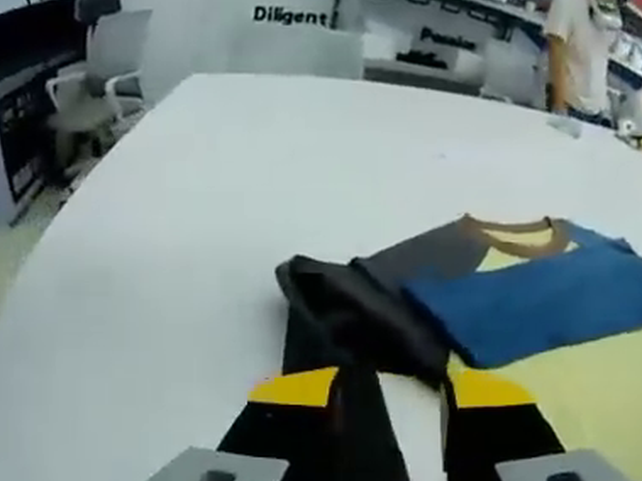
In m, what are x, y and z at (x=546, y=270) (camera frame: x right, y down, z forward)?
(0.198, 0.030, 0.274)

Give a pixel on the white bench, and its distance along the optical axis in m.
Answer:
[180, 232], 0.296 m

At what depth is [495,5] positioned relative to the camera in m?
1.699

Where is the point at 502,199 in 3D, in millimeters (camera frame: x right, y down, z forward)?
(225, -51, 406)

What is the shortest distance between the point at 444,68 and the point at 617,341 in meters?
2.232

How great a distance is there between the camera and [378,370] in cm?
19.9

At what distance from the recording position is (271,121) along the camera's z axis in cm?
56.7

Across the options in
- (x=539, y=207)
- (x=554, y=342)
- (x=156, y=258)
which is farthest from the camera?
(x=539, y=207)

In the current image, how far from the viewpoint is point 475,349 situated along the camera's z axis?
19.7cm

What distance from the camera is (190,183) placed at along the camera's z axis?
36.8 cm

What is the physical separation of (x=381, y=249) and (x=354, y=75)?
948 mm

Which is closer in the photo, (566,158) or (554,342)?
(554,342)

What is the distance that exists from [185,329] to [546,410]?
227mm

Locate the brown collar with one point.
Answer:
(515, 229)

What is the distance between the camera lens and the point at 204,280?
0.832 feet

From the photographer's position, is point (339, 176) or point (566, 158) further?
point (566, 158)

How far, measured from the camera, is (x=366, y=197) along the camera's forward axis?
376 millimetres

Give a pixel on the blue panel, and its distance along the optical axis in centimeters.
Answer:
(544, 300), 24.0 centimeters

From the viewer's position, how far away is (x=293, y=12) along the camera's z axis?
2161 millimetres

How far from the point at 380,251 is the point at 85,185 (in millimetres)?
336
